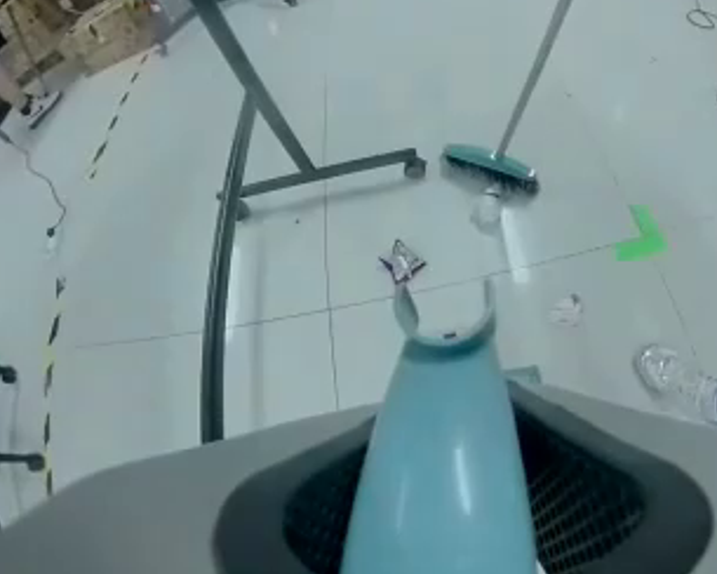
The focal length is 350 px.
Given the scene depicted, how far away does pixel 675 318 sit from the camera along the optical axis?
23.10 inches

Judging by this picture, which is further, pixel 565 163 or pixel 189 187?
pixel 189 187

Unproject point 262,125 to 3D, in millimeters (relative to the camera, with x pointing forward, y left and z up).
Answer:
(1151, 350, 533)

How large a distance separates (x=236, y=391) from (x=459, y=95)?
1.030 meters

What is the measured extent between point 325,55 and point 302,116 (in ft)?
1.106

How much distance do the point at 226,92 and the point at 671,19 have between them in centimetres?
189.1

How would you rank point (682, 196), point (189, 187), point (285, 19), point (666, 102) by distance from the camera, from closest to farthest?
point (682, 196)
point (666, 102)
point (189, 187)
point (285, 19)

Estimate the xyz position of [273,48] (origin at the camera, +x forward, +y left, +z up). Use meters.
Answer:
(1.325, 0.413, 0.986)

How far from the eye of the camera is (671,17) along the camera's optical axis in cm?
80.7

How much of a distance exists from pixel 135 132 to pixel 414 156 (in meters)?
1.292

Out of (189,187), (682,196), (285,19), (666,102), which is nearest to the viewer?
(682,196)

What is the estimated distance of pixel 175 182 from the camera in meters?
1.179

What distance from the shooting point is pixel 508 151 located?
0.841 m

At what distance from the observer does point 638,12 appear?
0.864 meters

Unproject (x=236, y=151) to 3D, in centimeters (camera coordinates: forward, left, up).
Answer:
(57.6, 21.4, 21.8)

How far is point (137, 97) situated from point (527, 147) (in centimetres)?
178.5

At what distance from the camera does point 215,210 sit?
1072mm

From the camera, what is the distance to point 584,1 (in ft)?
3.142

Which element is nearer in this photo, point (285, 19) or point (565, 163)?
point (565, 163)

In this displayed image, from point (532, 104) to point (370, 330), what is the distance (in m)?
0.799

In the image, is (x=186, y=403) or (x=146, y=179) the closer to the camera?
(x=186, y=403)

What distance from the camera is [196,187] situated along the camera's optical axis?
1.137 metres

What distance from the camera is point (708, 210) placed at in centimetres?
60.8
